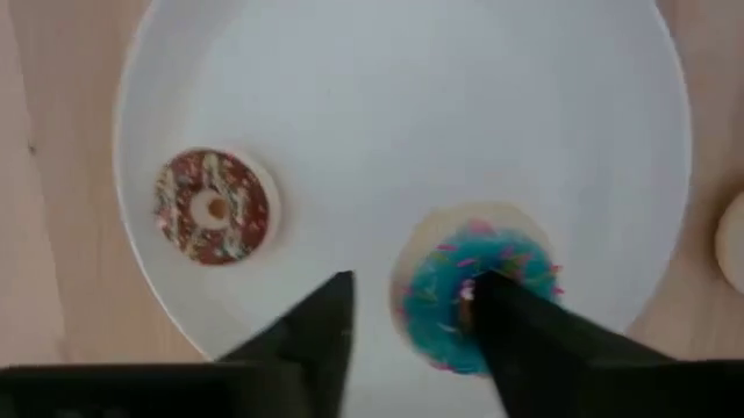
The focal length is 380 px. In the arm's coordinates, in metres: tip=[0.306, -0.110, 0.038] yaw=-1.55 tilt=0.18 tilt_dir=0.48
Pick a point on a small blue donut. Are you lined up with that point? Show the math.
Small blue donut: at (472, 295)
Where the gripper would land: (409, 278)
Gap right in the image ≈ 0.016 m
Gap up in the image ≈ 0.001 m
Image right, in the arm's axes = (cos(yaw), sin(yaw)) = (cos(-1.55), sin(-1.55)) = (0.021, -1.000)
Image up, in the arm's axes = (-sin(yaw), cos(yaw)) = (1.000, 0.021)
Move = gap right × image right + gap up × image up = 0.016 × (0.021, -1.000) + 0.001 × (1.000, 0.021) = (0.001, -0.016) m
New position = tip + move = (0.306, -0.110) + (0.001, -0.016) = (0.307, -0.126) m
Length of the move = √(0.001² + (-0.016)²) = 0.016 m
Lined up (within 0.02 m)? 0.016 < 0.02, so yes
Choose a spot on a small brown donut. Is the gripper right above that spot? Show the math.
Small brown donut: at (214, 208)
Where the gripper would land: (409, 278)
Gap right in the image ≈ -0.074 m
Gap up in the image ≈ 0.015 m
Image right, in the arm's axes = (cos(yaw), sin(yaw)) = (cos(-1.55), sin(-1.55)) = (0.021, -1.000)
Image up, in the arm's axes = (-sin(yaw), cos(yaw)) = (1.000, 0.021)
Move = gap right × image right + gap up × image up = -0.074 × (0.021, -1.000) + 0.015 × (1.000, 0.021) = (0.013, 0.074) m
New position = tip + move = (0.306, -0.110) + (0.013, 0.074) = (0.319, -0.036) m
Length of the move = √(0.013² + 0.074²) = 0.075 m
Lined up (within 0.02 m)? 0.075 ≥ 0.02, so no
